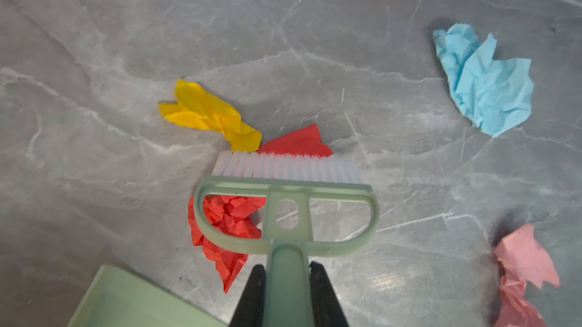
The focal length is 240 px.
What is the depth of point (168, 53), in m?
0.202
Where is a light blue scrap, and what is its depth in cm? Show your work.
Location: (491, 86)
Edges: (475, 33), (508, 129)
Size in the image = sqrt((508 - 475)^2 + (129 - 33)^2) = 102 px
True size ≈ 7.7 cm
Depth = focal length * true size / size in the image = 240 * 7.7 / 102 = 18.1 cm
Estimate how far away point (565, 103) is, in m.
0.200
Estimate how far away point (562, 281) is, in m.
0.197
